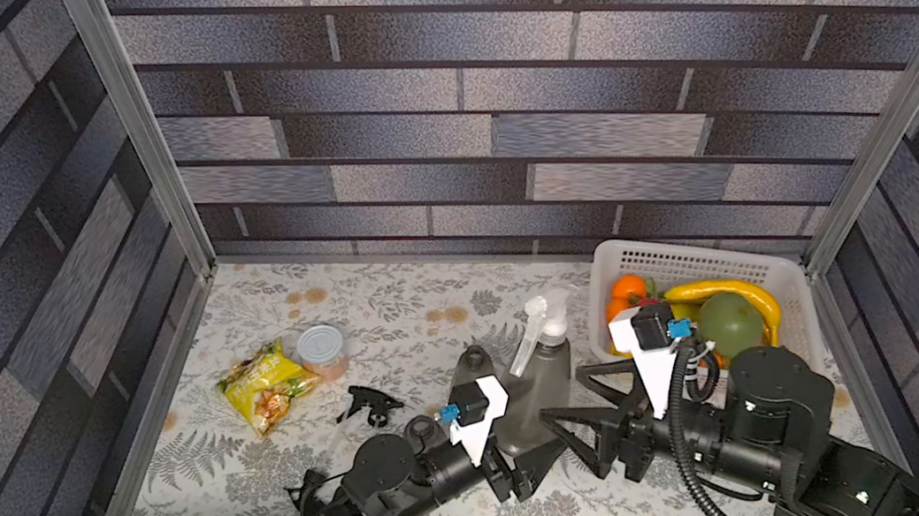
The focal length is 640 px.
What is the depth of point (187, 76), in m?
0.99
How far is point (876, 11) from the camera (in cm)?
91.5
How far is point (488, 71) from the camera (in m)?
0.99
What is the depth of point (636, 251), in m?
1.12
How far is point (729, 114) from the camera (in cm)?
104.8
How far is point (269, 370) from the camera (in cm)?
101.8
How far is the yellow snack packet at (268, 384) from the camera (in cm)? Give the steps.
Physical size ~ 11.1 cm
Edges: (240, 409), (295, 360)
Apparent size = sqrt((295 - 240)**2 + (409 - 360)**2) = 74 px
Depth = focal length * physical size / apparent size = 640 * 11.1 / 74 = 96.0 cm
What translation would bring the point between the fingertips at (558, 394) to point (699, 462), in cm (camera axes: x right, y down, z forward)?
10.7, 4.7, -8.6
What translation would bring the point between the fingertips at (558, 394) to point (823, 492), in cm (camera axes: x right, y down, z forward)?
17.8, 5.5, -14.7
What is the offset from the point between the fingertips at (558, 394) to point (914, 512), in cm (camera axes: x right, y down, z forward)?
23.6, 6.5, -16.1
